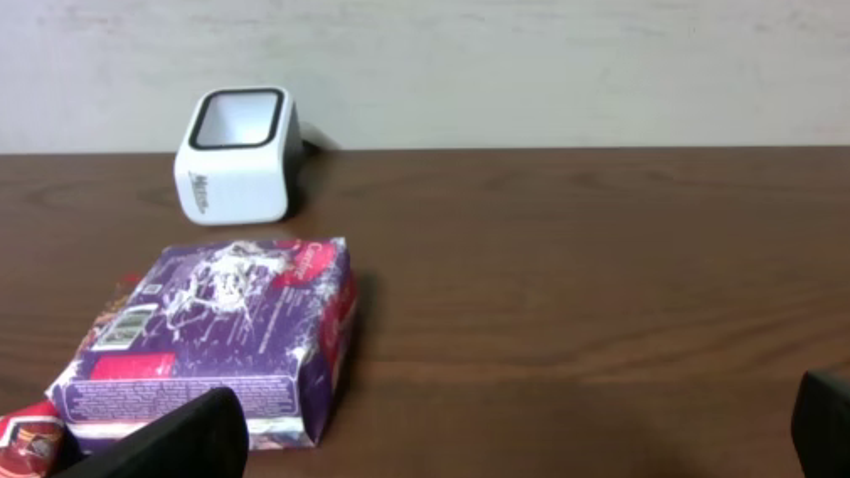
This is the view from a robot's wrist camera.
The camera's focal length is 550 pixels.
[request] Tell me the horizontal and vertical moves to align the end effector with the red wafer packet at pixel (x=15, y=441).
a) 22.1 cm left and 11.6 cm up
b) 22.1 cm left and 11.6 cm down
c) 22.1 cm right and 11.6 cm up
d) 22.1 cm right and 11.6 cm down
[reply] b)
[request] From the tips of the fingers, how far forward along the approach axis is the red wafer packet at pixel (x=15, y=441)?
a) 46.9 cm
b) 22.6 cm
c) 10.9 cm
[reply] c)
